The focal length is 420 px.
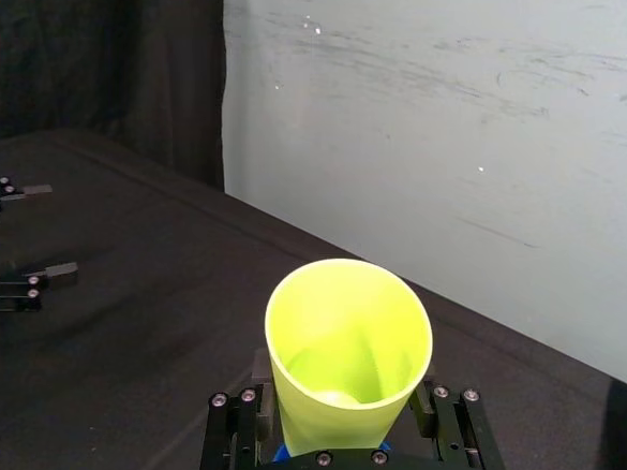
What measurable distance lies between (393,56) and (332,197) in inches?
11.13

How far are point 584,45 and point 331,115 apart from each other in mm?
382

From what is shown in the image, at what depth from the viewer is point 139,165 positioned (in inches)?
24.69

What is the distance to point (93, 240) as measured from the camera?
46.3 centimetres

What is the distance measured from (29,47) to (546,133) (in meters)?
0.745

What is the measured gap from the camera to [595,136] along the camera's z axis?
516mm

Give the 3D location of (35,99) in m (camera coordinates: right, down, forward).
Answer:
(-0.442, -0.216, 0.665)

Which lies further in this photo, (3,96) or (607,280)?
(3,96)

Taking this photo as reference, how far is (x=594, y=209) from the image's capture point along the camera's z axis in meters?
0.547

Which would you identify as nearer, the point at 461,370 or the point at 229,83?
the point at 461,370

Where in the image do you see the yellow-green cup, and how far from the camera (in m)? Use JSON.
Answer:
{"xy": [347, 355], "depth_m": 0.186}

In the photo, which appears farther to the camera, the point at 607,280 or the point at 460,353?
the point at 607,280

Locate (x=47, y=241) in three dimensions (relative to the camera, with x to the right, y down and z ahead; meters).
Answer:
(-0.288, 0.008, 0.454)

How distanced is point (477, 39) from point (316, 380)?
20.91 inches

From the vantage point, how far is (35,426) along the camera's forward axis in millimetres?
285

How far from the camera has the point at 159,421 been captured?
29.7 centimetres

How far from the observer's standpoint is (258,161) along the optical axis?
2.960ft

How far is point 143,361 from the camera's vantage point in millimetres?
338
